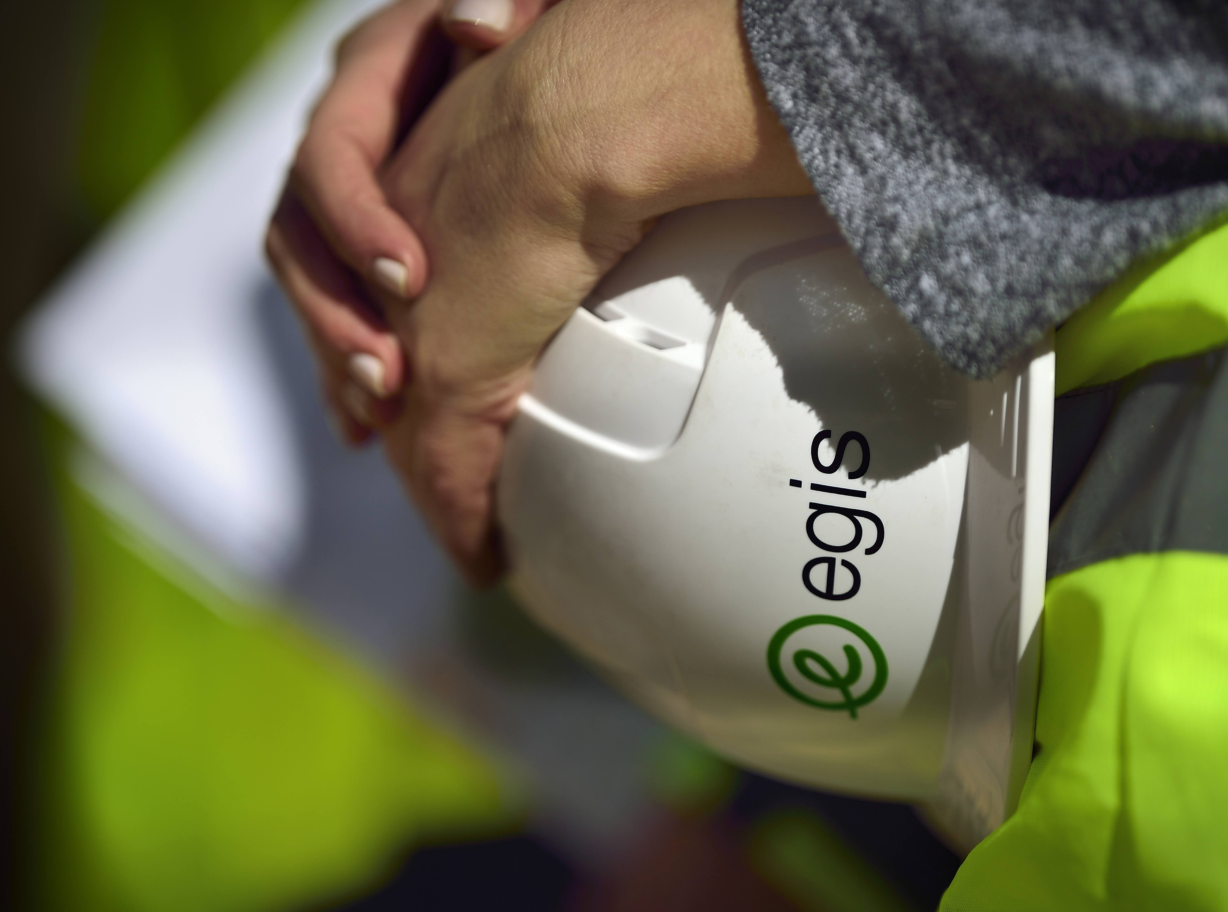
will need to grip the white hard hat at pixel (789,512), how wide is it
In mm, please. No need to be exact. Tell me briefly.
About 185 millimeters, judging by the image.
